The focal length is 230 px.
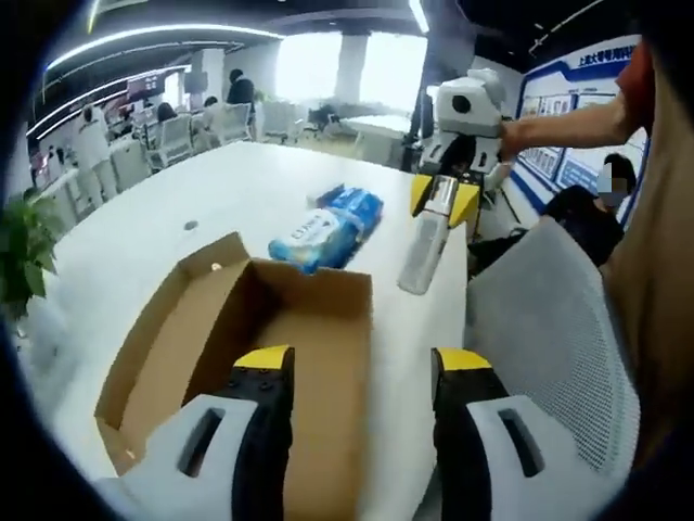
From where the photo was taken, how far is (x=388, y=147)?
2159 millimetres

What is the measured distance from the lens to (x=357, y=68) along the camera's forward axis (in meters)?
3.897

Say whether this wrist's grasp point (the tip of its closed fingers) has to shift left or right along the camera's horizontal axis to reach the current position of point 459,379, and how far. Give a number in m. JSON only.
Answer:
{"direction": "right", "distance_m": 0.044}

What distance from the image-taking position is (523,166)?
253.7cm

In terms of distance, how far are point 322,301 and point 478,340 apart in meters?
0.245

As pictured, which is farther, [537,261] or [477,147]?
[537,261]

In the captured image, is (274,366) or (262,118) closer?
(274,366)

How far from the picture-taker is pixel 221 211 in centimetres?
49.6

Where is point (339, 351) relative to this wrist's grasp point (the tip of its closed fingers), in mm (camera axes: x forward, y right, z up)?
(155, -19, -79)

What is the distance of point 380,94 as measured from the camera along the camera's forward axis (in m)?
4.126

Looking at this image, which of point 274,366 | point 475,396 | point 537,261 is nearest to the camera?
point 475,396

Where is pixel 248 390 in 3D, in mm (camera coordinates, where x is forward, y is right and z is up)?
(66, -40, -51)

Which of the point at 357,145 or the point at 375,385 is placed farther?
the point at 357,145

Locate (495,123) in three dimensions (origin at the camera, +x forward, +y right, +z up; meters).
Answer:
(0.187, 0.150, 0.139)

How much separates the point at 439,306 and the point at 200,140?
3545 mm

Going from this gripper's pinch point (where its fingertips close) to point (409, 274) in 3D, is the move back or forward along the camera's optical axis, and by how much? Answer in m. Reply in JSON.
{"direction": "forward", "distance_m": 0.092}

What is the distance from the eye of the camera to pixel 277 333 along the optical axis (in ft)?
0.930

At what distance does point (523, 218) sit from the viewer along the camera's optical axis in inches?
88.48

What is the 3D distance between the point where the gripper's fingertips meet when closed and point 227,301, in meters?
0.162

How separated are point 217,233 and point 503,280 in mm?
562

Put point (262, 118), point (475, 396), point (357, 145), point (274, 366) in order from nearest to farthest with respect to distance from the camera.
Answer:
point (475, 396), point (274, 366), point (357, 145), point (262, 118)

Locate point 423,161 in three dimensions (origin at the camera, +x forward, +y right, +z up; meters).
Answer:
(0.239, 0.075, 0.102)

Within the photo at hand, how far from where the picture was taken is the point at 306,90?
430.5 cm

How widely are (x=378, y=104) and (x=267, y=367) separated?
5.233m

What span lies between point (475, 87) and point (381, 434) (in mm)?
390

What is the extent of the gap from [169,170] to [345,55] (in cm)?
506.2

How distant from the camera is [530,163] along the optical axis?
2334mm
